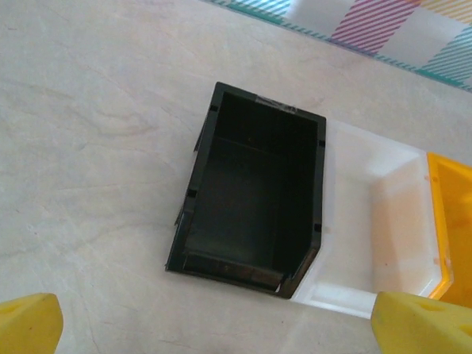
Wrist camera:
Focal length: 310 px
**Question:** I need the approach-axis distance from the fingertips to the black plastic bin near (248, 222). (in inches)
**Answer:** about 8.7 inches

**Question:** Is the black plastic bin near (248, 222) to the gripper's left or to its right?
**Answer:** right

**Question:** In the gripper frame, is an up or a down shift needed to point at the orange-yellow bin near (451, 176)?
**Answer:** down

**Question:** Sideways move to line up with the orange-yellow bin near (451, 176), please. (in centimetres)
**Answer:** right: 27.5 centimetres

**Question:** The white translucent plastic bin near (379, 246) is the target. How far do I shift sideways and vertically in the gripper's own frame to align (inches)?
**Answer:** right: 7.5 inches, down: 5.5 inches

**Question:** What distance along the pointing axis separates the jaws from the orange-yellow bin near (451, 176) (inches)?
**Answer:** about 10.2 inches

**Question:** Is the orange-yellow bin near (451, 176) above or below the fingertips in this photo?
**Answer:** above

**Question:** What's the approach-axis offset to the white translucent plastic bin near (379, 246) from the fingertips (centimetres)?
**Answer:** about 22.3 centimetres

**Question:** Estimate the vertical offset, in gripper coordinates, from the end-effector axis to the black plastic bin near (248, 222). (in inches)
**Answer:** down: 4.2 inches

